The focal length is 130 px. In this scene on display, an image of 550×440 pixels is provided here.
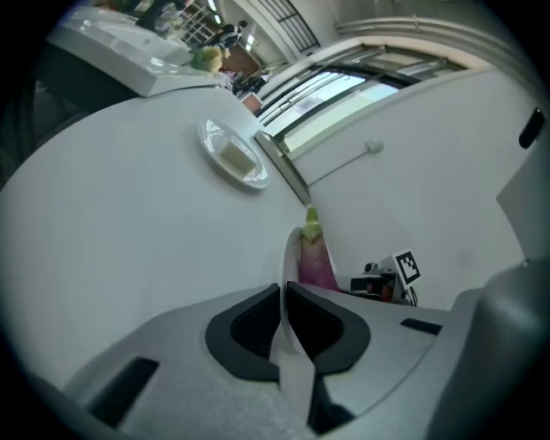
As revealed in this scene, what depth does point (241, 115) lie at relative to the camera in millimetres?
412

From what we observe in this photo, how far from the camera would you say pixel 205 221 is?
11.2 centimetres

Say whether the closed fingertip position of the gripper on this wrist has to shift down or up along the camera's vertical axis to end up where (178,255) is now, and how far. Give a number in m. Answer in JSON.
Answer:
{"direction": "up", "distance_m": 0.027}

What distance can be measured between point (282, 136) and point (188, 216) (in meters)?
1.908

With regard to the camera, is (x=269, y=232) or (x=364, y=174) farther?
(x=364, y=174)

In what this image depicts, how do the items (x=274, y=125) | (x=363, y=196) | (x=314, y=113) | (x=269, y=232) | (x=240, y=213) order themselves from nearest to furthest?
(x=240, y=213), (x=269, y=232), (x=363, y=196), (x=314, y=113), (x=274, y=125)

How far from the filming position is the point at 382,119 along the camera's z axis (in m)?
0.585

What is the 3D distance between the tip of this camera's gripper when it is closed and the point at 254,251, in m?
0.054

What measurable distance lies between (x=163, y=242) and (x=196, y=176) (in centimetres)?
8.1

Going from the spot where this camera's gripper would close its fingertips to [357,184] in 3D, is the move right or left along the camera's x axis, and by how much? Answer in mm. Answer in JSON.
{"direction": "right", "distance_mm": 429}

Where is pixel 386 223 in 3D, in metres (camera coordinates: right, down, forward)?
(0.518, 0.019, 0.514)

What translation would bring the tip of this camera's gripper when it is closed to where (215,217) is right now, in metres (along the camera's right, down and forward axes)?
(-0.071, -0.055, 0.013)

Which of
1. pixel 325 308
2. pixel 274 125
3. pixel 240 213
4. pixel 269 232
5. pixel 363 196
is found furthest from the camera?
pixel 274 125

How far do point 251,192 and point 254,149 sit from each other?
0.194 m

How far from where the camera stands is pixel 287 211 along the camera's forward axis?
11.46 inches

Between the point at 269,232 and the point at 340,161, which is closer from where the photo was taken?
the point at 269,232

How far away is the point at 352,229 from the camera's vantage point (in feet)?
1.973

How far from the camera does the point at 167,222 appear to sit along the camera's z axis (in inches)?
3.21

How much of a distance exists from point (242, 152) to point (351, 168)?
2.327 ft

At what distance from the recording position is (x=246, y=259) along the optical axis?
13.1 cm

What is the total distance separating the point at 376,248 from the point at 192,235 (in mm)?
691

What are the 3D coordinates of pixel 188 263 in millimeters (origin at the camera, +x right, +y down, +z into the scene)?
(-66, 32, 83)

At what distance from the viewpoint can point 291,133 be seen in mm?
1529

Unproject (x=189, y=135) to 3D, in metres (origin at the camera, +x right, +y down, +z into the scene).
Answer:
(-0.119, -0.114, 0.136)

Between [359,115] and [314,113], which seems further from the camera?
[314,113]

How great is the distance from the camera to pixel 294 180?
427 millimetres
